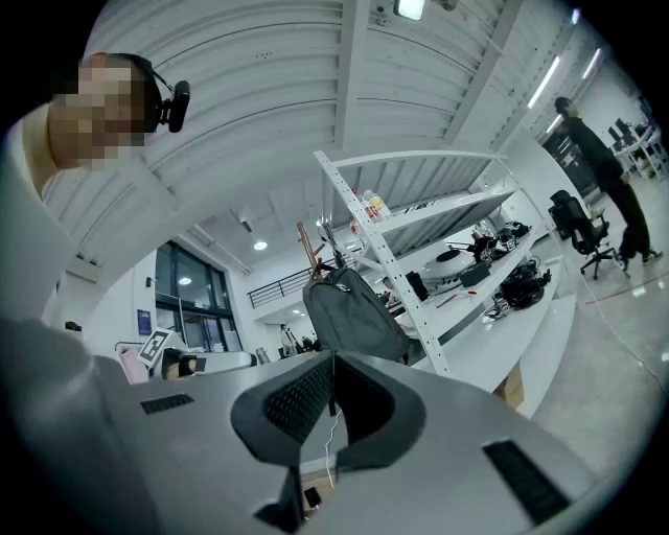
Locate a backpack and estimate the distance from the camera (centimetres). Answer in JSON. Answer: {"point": [355, 315], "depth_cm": 52}
